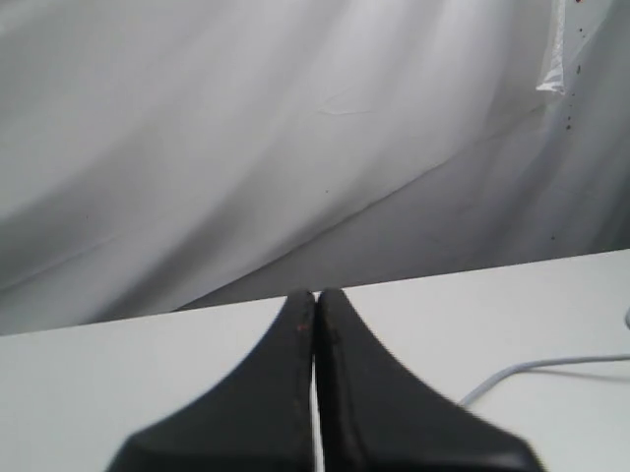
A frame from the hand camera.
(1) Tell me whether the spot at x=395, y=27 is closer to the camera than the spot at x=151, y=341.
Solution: No
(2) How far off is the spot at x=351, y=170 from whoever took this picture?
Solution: 938 millimetres
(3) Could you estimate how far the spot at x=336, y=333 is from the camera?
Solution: 93 millimetres
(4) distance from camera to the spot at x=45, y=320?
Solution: 913 millimetres
